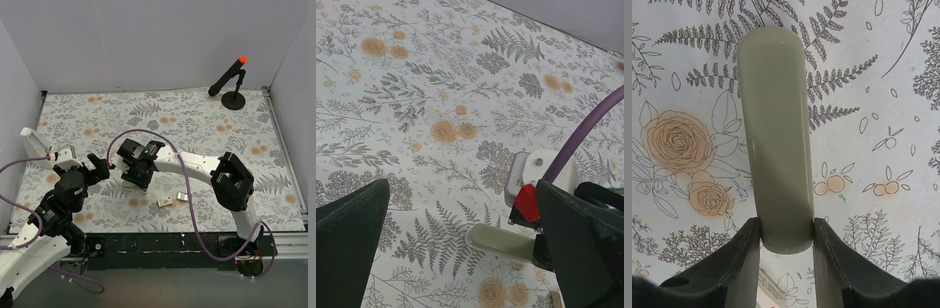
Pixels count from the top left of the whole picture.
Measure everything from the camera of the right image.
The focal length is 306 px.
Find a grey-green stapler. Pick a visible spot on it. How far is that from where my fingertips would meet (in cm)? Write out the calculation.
Where the fingertips would meet: pixel (787, 224), depth ≈ 14.9 cm
Grey-green stapler: pixel (775, 135), depth ≈ 13.1 cm
Ahead = object depth - fingertip depth = 13.1 - 14.9 = -1.8 cm
Right of the fingertips ≈ -0.5 cm
Down from the fingertips ≈ -4.0 cm
Total distance = sqrt(ahead^2 + right^2 + down^2) = sqrt((-1.8)^2 + (-0.5)^2 + (-4.0)^2) = 4.4 cm
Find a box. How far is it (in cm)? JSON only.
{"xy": [771, 302], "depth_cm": 22.4}
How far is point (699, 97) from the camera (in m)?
0.166
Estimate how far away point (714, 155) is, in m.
0.183
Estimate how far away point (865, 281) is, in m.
0.072
